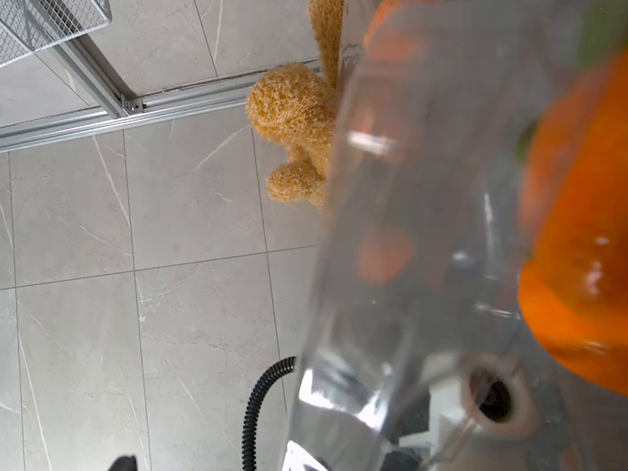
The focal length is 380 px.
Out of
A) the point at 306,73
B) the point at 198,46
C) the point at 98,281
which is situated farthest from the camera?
the point at 98,281

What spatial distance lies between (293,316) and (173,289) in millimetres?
222

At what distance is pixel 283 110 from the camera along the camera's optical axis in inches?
15.26

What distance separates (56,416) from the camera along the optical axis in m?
0.613

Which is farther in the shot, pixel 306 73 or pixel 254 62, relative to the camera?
pixel 254 62

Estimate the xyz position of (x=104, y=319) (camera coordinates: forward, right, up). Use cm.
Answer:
(64.3, -39.1, -14.6)

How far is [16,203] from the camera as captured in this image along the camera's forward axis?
25.87 inches

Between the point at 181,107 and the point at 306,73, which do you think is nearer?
the point at 306,73

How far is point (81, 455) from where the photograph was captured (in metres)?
0.608

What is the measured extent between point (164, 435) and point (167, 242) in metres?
0.326

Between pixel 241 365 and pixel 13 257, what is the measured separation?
19.46 inches

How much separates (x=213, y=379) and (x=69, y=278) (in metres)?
0.331

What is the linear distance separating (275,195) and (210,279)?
0.768 feet

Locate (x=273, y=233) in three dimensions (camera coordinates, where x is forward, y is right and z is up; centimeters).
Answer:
(68.5, -7.8, 0.2)

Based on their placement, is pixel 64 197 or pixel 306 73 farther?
pixel 64 197

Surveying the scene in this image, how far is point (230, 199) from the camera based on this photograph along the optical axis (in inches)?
27.10

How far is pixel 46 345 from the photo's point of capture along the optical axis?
62.7 centimetres

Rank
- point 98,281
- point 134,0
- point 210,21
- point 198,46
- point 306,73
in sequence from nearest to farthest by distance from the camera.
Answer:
point 306,73 < point 134,0 < point 210,21 < point 198,46 < point 98,281

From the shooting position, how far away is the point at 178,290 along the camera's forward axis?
66.0 centimetres

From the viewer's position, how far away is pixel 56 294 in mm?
641

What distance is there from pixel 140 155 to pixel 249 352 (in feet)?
1.317

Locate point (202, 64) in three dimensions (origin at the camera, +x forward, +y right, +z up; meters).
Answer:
(0.629, -0.190, 0.267)

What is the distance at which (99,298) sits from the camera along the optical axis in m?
0.647
